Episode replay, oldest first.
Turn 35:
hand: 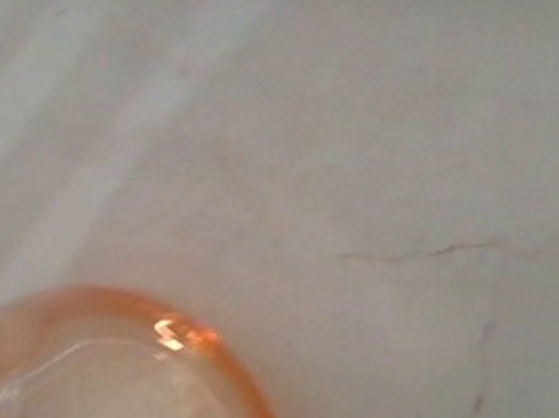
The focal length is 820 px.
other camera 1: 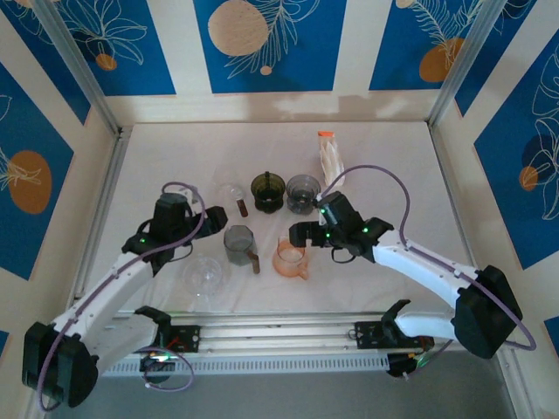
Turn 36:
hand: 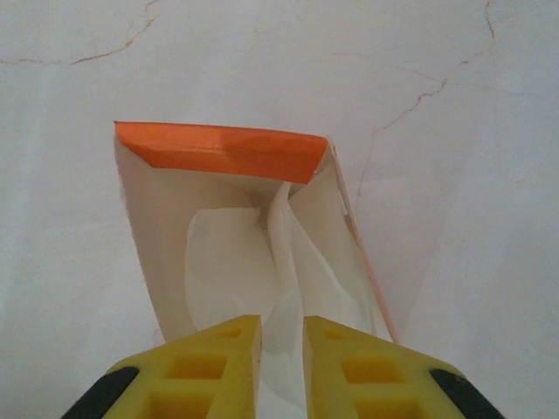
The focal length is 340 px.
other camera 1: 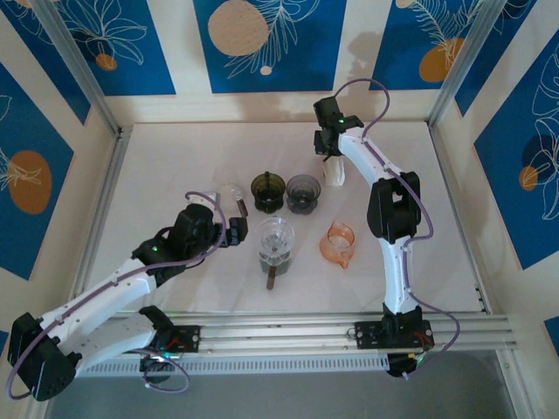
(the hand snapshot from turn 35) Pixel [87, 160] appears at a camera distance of 21.5 cm.
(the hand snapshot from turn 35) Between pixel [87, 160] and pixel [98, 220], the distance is 1.7 cm.
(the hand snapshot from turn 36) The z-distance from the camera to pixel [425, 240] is 20.4 cm.
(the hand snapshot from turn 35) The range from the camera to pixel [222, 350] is 20.1 cm.
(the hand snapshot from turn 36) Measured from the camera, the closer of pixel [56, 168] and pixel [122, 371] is pixel [122, 371].
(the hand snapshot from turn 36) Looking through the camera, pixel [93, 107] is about 21.4 cm away.
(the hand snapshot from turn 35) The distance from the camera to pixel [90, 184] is 21.4 cm.
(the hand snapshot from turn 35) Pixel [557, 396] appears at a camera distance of 18.3 cm.
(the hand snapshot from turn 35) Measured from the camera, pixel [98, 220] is 21.2 cm away.
